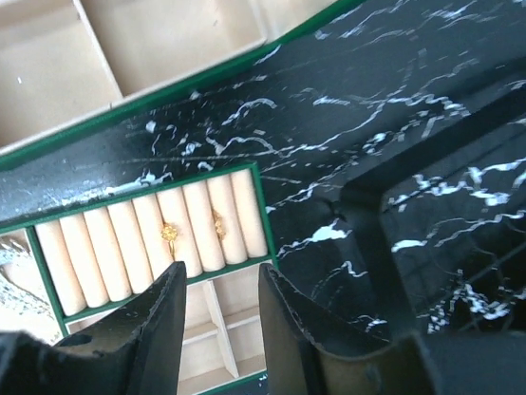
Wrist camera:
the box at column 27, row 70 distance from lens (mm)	223
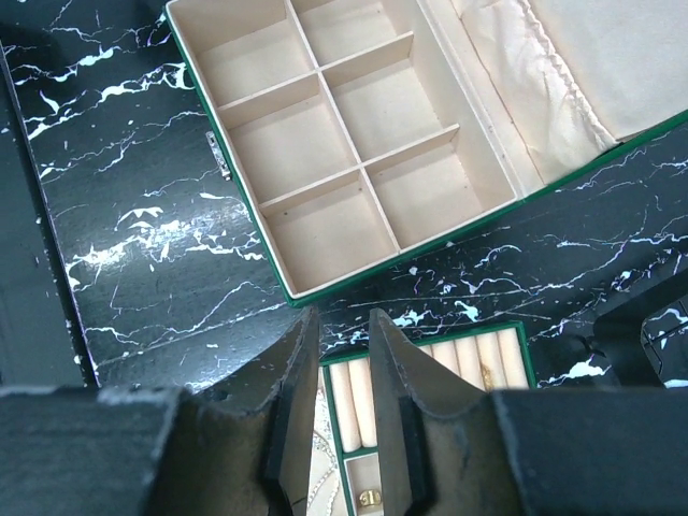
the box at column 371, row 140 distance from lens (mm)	338
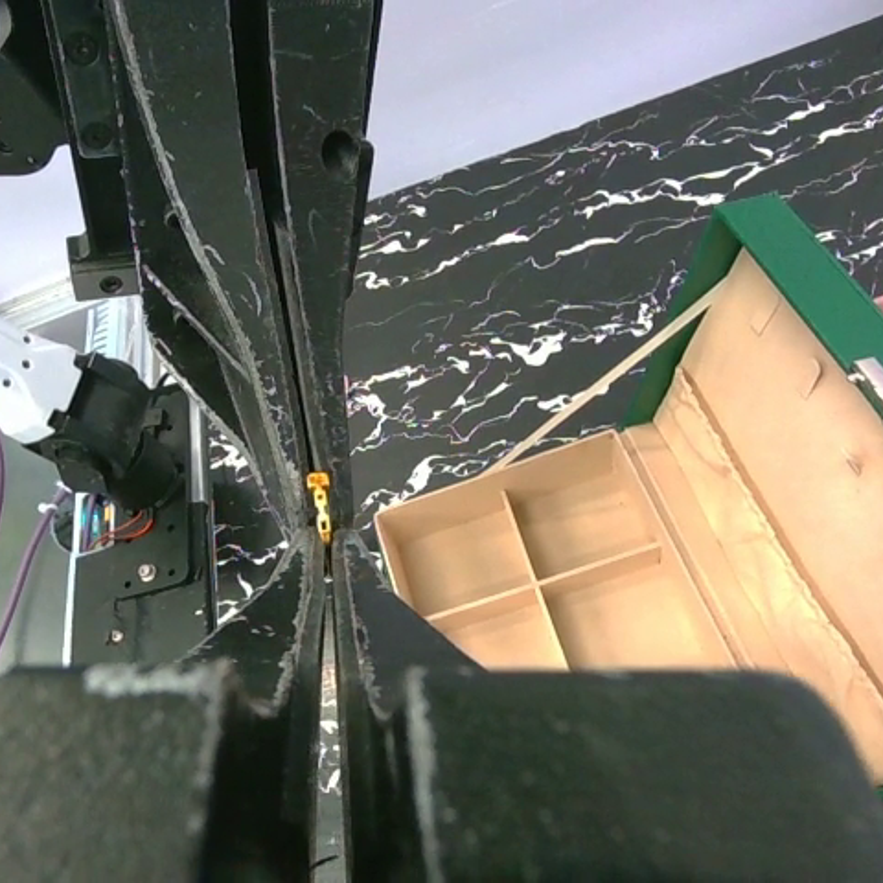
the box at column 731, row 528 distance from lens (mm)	386
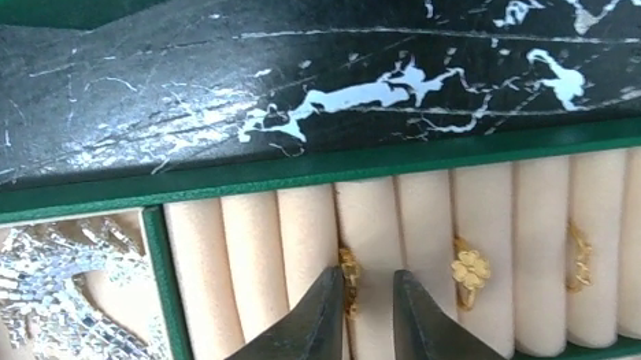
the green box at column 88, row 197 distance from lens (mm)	139
